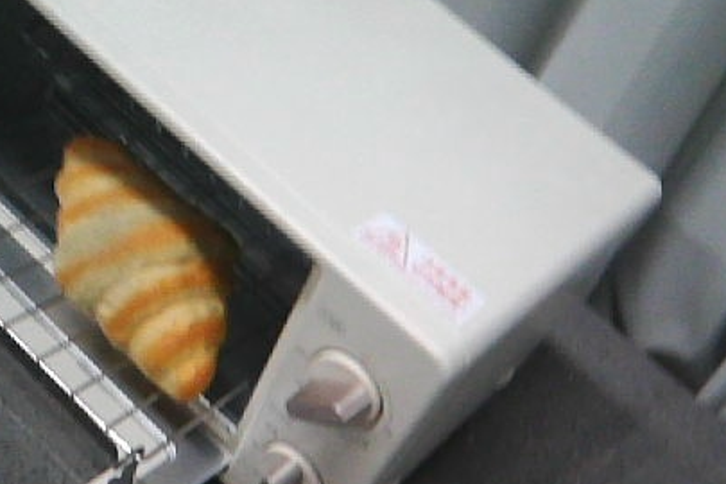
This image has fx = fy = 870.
(1) Could you tell me the width of the bread at pixel [144, 262], in centimeters? Round it.
Solution: 6cm
(2) wondering how long the bread at pixel [144, 262] is
(in centimeters) Round it.
Solution: 10cm
(3) Looking at this photo, what's the depth of the bread at pixel [144, 262], in centimeters? Round it.
Solution: 39cm
